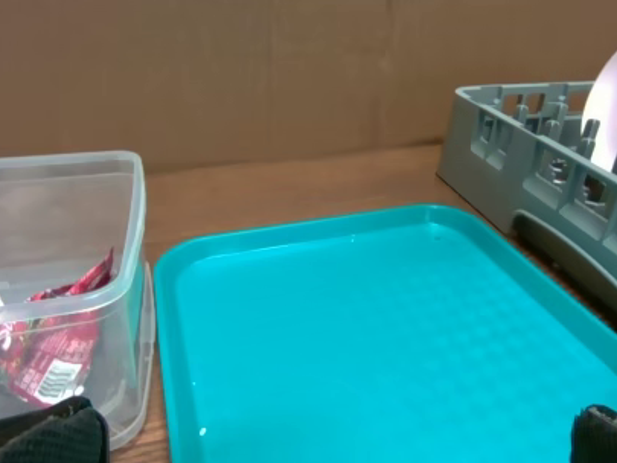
Q1. Which is nearer in depth, the spot at <395, 360> or the spot at <230, 0>?
A1. spot at <395, 360>

Q2. Measure the spot at <565, 32> to the spot at <165, 19>, straight line. Give it in inches. Just the number.
A2. 20.2

Q3. Can you estimate how far the spot at <395, 360> is from the spot at <230, 0>? Give it in inches. Just the number.
A3. 16.2

Q4. Distance of the spot at <325, 396> from the lens? Give it in inches. Just the number.
A4. 12.2

Q5. Is it the case that the spot at <565, 32> is closer to the camera than the spot at <165, 19>?
A5. no

Q6. What's the distance from my viewpoint to the spot at <456, 290>? Give it in inches. Just the number.
A6. 15.8

